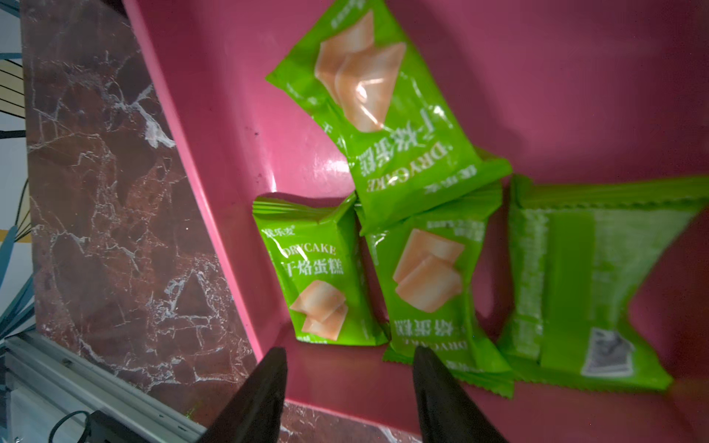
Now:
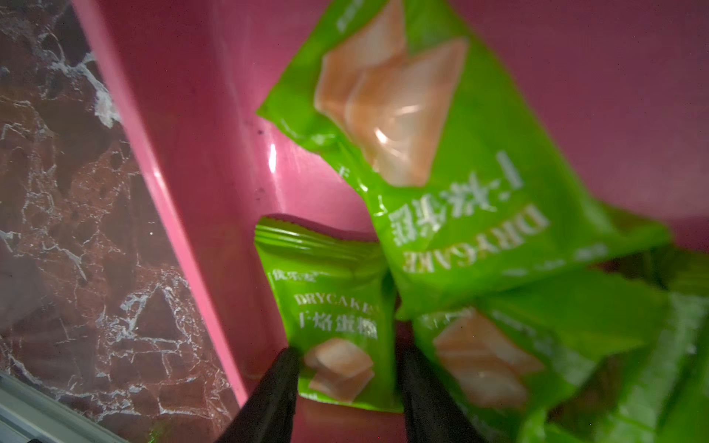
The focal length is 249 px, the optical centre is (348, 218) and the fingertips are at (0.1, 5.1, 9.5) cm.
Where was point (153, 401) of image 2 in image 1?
[190, 371]
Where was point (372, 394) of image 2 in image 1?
[350, 328]
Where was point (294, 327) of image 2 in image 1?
[285, 277]
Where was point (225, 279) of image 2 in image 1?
[237, 249]
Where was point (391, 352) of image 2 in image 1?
[357, 285]
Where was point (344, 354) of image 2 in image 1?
[322, 289]
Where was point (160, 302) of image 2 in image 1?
[194, 285]
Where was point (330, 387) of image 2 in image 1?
[318, 327]
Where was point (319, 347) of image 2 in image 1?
[305, 291]
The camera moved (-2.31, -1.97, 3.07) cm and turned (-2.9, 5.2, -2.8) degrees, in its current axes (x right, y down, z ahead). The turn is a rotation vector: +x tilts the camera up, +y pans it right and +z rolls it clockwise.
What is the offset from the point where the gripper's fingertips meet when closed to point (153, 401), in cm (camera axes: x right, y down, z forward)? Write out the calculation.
Same point in image 1: (190, 371)
Lens distortion: small
Corrected for the turn = (190, 371) rotated by (2.9, -5.2, 2.8) degrees = (154, 355)
Disparity in y = 355 - 401 = -46 px
Pixels from centre = 355 - 218 = 137 px
Depth = (focal length × move down - pixels from centre × move ahead) / disparity = (249 × (-1.97) - 137 × 3.07) / (-46) = (-490.53 - 420.59) / (-46) = -911.12 / (-46) = 19.8 cm
Right of the camera ≈ -15.6 cm
Down from the camera ≈ 13.7 cm
Offset = (right, down, depth) - fingertips = (-15.6, 13.7, 19.8) - (0.1, 5.1, 9.5) = (-15.7, 8.6, 10.3) cm
Between the fingers? no
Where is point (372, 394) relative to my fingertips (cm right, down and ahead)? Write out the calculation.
Same point in image 1: (350, 328)
Lens distortion: small
Corrected for the turn = (350, 328) rotated by (2.9, -5.2, 2.8) degrees = (323, 313)
Disparity in y = 313 - 394 = -81 px
Pixels from centre = 313 - 218 = 95 px
Depth = (focal length × move down - pixels from centre × move ahead) / disparity = (249 × (-1.97) - 95 × 3.07) / (-81) = (-490.53 - 291.65) / (-81) = -782.18 / (-81) = 9.7 cm
Right of the camera ≈ 0.9 cm
Down from the camera ≈ 6.4 cm
Offset = (right, down, depth) - fingertips = (0.9, 6.4, 9.7) - (0.1, 5.1, 9.5) = (0.8, 1.3, 0.2) cm
Between the fingers? maybe
